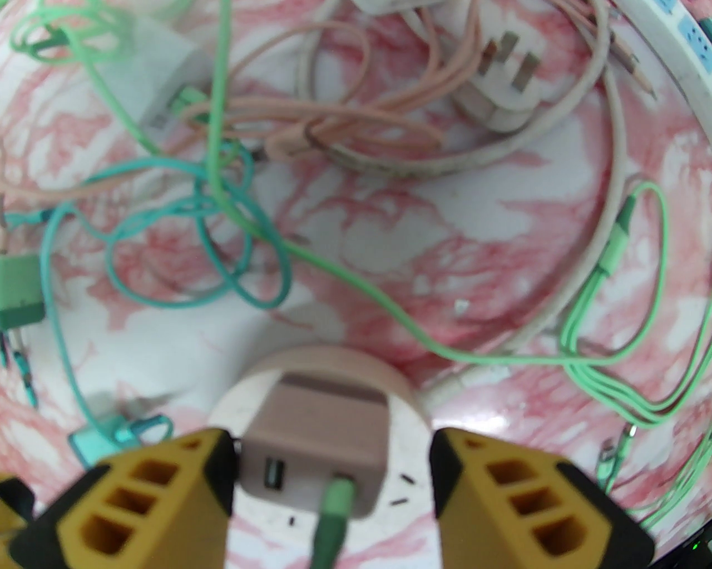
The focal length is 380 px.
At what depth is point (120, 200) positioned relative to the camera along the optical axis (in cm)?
16.9

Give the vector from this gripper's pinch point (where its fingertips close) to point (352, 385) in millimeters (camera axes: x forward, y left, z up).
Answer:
(39, -4, 7)

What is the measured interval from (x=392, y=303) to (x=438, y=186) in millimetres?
52

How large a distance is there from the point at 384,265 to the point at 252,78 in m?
0.106

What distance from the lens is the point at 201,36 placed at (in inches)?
6.08

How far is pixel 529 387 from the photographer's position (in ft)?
0.486

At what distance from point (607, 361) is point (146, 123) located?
0.240 metres

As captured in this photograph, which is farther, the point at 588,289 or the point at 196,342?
the point at 196,342

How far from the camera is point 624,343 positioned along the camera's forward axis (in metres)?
0.139

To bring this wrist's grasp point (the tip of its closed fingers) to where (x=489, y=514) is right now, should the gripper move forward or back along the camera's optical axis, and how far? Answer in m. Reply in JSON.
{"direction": "back", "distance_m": 0.039}

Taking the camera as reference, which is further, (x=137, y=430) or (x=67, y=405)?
(x=67, y=405)

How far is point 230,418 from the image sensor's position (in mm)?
140

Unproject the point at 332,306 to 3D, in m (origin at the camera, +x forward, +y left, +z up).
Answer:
(0.158, 0.001, -0.015)

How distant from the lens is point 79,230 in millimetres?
175

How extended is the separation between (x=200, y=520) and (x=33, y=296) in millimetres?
203

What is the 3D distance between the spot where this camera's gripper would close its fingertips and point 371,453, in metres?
0.008

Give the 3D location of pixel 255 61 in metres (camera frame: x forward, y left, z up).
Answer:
(0.152, 0.038, 0.099)

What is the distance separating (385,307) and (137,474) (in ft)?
0.381

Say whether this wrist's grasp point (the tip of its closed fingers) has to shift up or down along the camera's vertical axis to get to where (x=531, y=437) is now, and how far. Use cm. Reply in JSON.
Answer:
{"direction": "down", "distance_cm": 3.4}

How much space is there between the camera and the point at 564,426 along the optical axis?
147 mm

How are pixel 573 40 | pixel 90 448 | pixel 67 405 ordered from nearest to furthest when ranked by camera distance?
pixel 573 40 < pixel 90 448 < pixel 67 405

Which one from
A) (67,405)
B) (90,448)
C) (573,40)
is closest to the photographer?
(573,40)

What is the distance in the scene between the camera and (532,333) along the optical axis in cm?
13.7

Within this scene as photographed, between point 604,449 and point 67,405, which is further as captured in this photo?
point 67,405

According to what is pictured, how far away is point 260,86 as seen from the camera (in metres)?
0.153

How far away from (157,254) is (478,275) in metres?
0.149

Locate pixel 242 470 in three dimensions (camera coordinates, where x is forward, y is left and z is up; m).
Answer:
(0.089, 0.025, -0.056)
